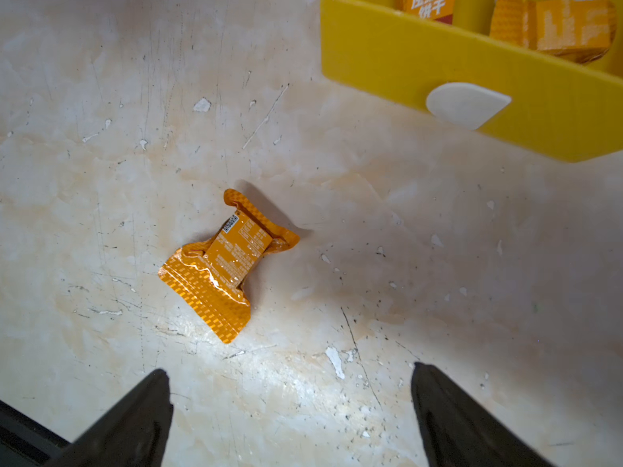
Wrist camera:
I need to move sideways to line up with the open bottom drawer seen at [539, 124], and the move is 0.147 metres right.
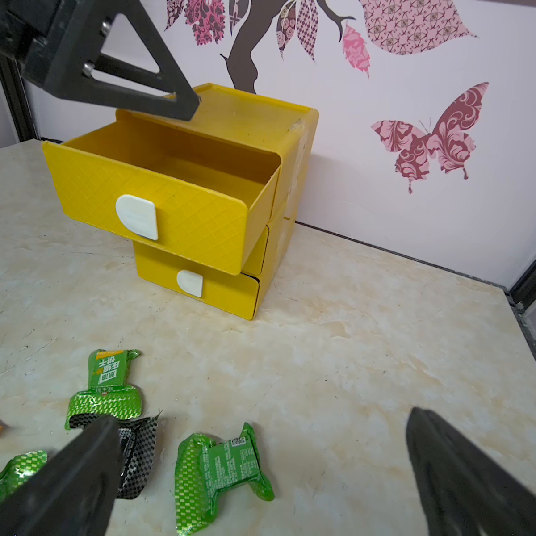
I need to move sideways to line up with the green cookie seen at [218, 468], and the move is 0.044 metres left.
